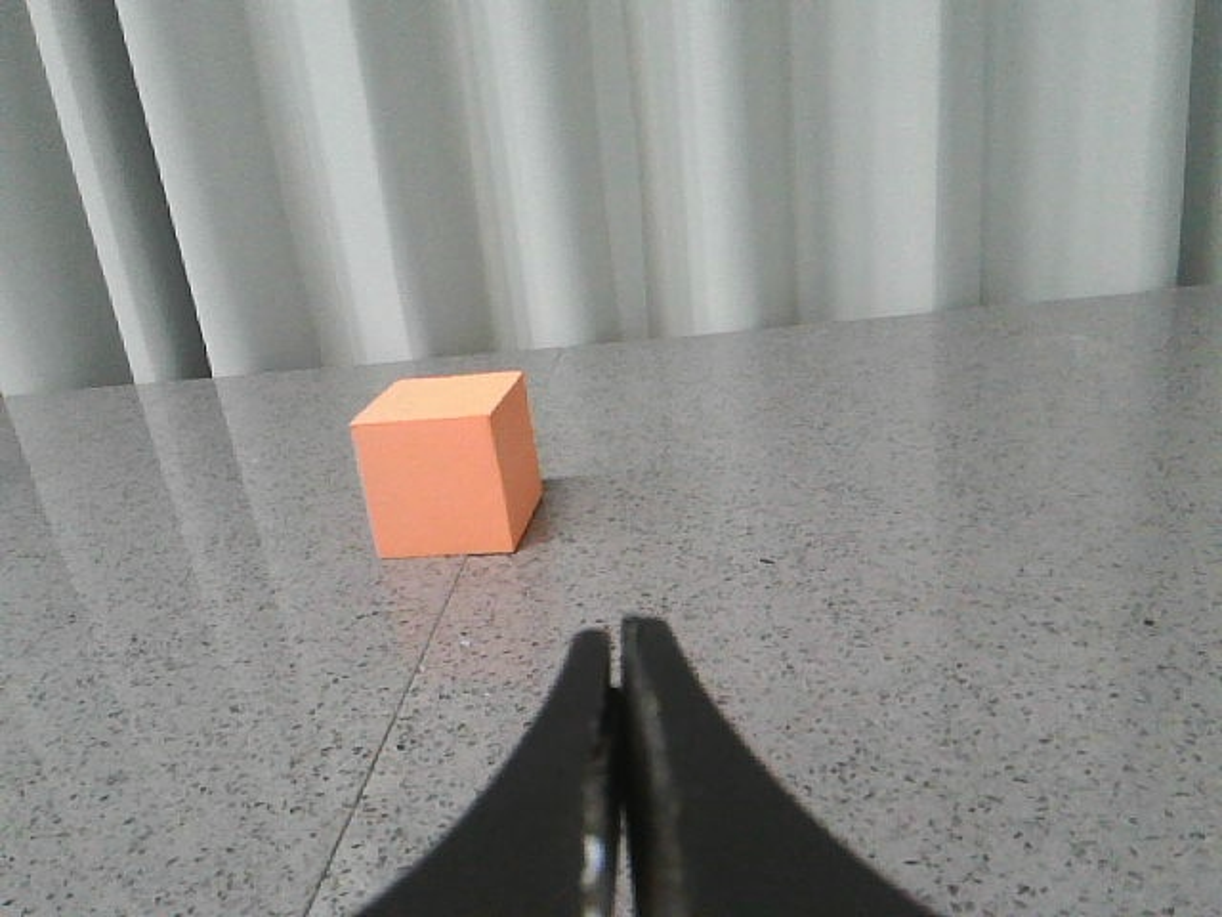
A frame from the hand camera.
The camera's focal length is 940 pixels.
Tell me the distance from the viewpoint to the orange cube.

38.5cm

The orange cube less wide than 6cm? Yes or no?

no

